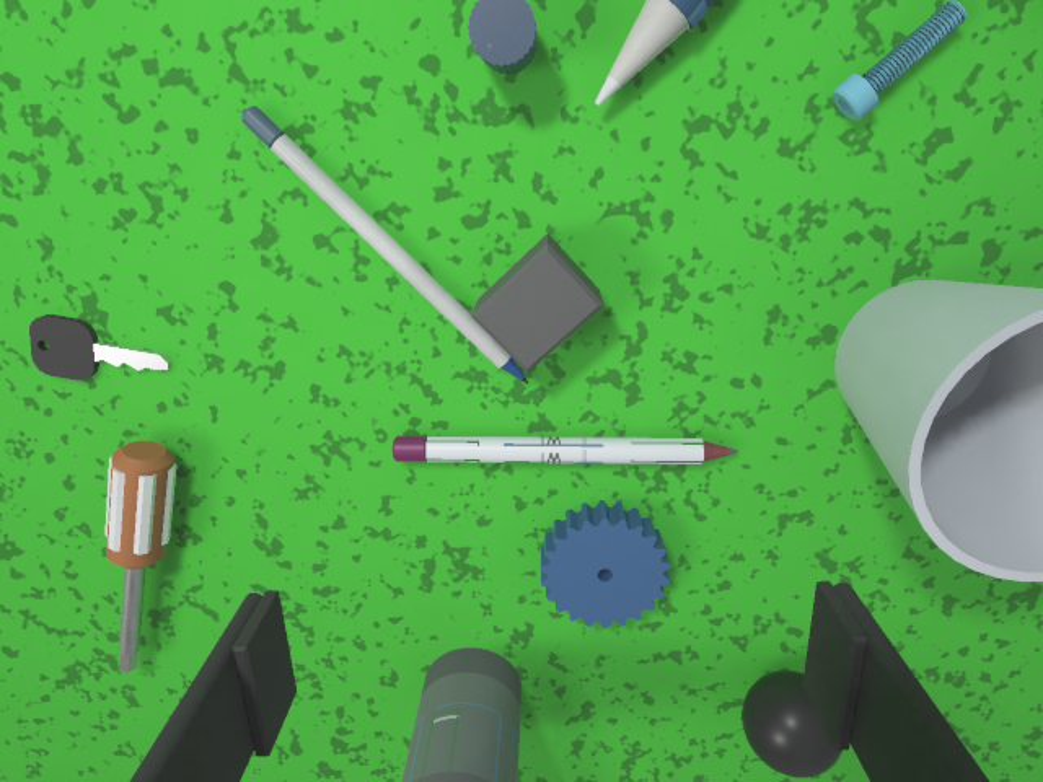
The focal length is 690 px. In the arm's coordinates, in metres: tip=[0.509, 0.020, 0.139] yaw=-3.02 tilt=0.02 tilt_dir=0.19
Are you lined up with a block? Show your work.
Block: at (536, 303)
Going straight down, the gripper lands at: (547, 368)
Error right in the image ≈ -0.003 m
Error up in the image ≈ 0.031 m
Image right, in the arm's axes = (cos(yaw), sin(yaw)) = (cos(-3.02), sin(-3.02)) = (-0.993, -0.121)
Image up, in the arm's axes = (-sin(yaw), cos(yaw)) = (0.121, -0.993)
Move = error right · image right + error up · image up = -0.003 · (-0.993, -0.121) + 0.031 · (0.121, -0.993) = (0.007, -0.030) m
Goal = tip + move = (0.509, 0.020) + (0.007, -0.030) = (0.516, -0.010) m
Length of the move = √(0.007² + (-0.030)²) = 0.031 m
Lined up (within 0.02 m)? 0.031 ≥ 0.02, so no
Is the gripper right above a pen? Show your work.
Pen: at (556, 450)
Going straight down, the gripper lands at: (547, 368)
Error right in the image ≈ 0.002 m
Error up in the image ≈ -0.030 m
Image right, in the arm's axes = (cos(yaw), sin(yaw)) = (cos(-3.02), sin(-3.02)) = (-0.993, -0.121)
Image up, in the arm's axes = (-sin(yaw), cos(yaw)) = (0.121, -0.993)
Move = error right · image right + error up · image up = 0.002 · (-0.993, -0.121) + (-0.030) · (0.121, -0.993) = (-0.006, 0.030) m
Goal = tip + move = (0.509, 0.020) + (-0.006, 0.030) = (0.503, 0.050) m
Length of the move = √((-0.006)² + 0.030²) = 0.031 m
Lined up (within 0.02 m)? 0.031 ≥ 0.02, so no
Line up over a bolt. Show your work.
Bolt: at (897, 62)
Going straight down, the gripper lands at: (547, 368)
Error right in the image ≈ 0.107 m
Error up in the image ≈ 0.098 m
Image right, in the arm's axes = (cos(yaw), sin(yaw)) = (cos(-3.02), sin(-3.02)) = (-0.993, -0.121)
Image up, in the arm's axes = (-sin(yaw), cos(yaw)) = (0.121, -0.993)
Move = error right · image right + error up · image up = 0.107 · (-0.993, -0.121) + 0.098 · (0.121, -0.993) = (-0.094, -0.110) m
Goal = tip + move = (0.509, 0.020) + (-0.094, -0.110) = (0.415, -0.090) m
Length of the move = √((-0.094)² + (-0.110)²) = 0.145 m
Already lined up (within 0.02 m)? 0.145 ≥ 0.02, so no
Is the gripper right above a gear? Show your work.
Gear: at (603, 564)
Going straight down, the gripper lands at: (547, 368)
Error right in the image ≈ 0.020 m
Error up in the image ≈ -0.076 m
Image right, in the arm's axes = (cos(yaw), sin(yaw)) = (cos(-3.02), sin(-3.02)) = (-0.993, -0.121)
Image up, in the arm's axes = (-sin(yaw), cos(yaw)) = (0.121, -0.993)
Move = error right · image right + error up · image up = 0.020 · (-0.993, -0.121) + (-0.076) · (0.121, -0.993) = (-0.029, 0.073) m
Goal = tip + move = (0.509, 0.020) + (-0.029, 0.073) = (0.480, 0.093) m
Length of the move = √((-0.029)² + 0.073²) = 0.079 m
Lined up (within 0.02 m)? 0.079 ≥ 0.02, so no
